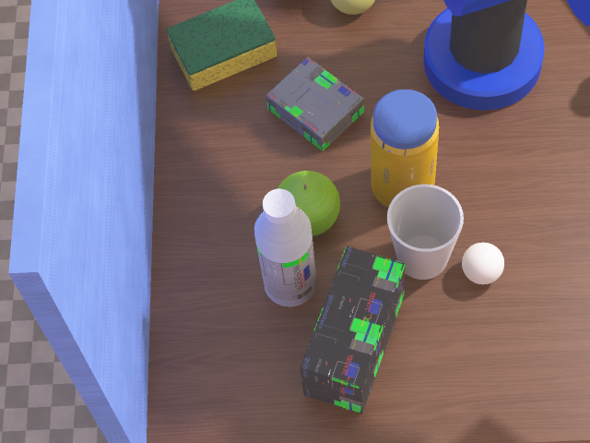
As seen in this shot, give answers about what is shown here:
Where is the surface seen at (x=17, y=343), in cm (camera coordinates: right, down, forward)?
(-47.7, 21.0, 225.2)

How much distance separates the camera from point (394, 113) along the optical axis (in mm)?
1281

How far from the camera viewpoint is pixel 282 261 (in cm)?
125.5

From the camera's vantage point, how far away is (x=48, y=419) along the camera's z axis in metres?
2.19

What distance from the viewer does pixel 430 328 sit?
1.33m

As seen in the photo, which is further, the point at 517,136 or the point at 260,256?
the point at 517,136

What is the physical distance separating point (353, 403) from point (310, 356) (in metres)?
0.07

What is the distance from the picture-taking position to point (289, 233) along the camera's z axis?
122.7 cm

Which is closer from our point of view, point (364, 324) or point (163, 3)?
point (364, 324)

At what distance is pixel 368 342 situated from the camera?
1.24 m

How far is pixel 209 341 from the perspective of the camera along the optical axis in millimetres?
1336

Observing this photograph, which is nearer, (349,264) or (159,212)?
(349,264)

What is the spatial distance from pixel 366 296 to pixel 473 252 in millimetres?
131

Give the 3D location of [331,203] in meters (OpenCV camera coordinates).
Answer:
(0.037, -0.018, 1.344)

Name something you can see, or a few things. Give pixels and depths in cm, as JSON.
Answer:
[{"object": "box", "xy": [315, 103], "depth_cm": 142.7}, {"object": "sponge", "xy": [221, 42], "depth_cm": 146.1}]

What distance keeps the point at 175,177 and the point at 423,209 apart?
0.916 ft

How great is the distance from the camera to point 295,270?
1277 millimetres

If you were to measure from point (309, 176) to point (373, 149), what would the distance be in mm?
78
